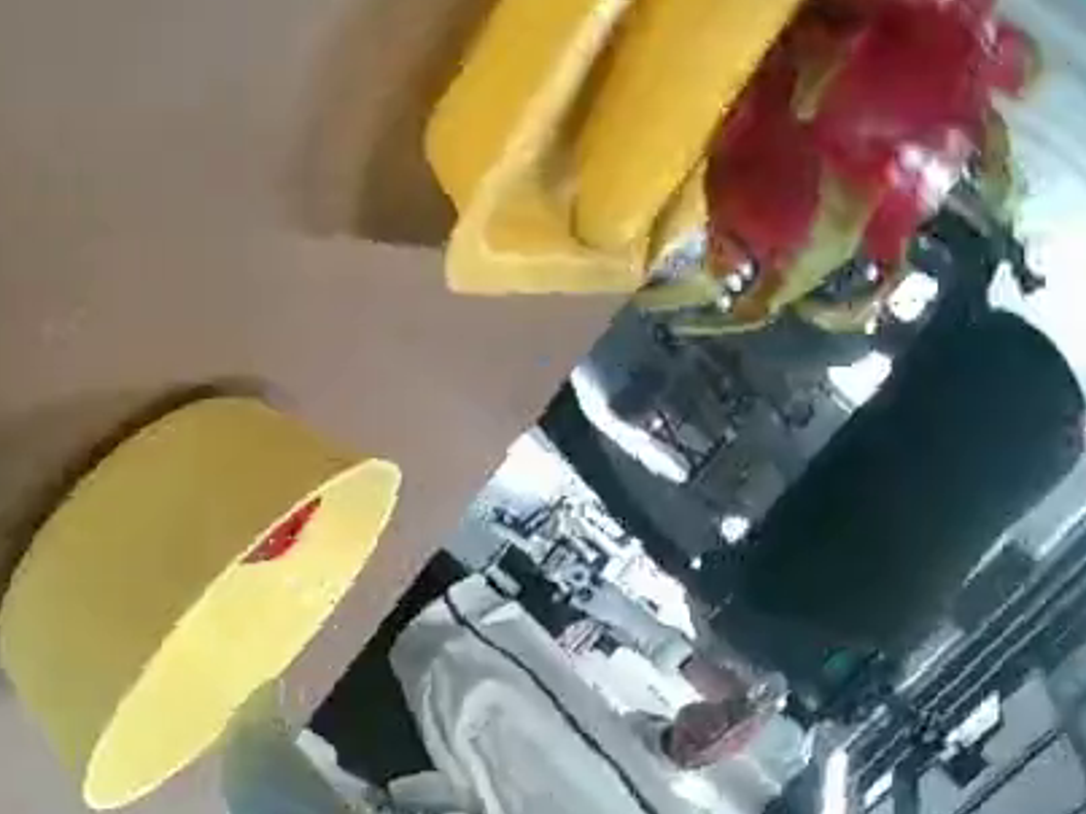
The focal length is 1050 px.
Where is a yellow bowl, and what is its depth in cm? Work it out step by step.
Pixel: (208, 545)
Endpoints: (39, 719), (321, 437)
Size in the image = √((321 − 39)² + (719 − 437)²) = 399 px
True size ≈ 9.5 cm
Depth = focal length × true size ÷ size in the image = 1050 × 9.5 ÷ 399 = 25.0 cm
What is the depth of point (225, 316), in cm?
25.3
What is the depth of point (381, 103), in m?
0.242
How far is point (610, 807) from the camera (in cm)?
128.2
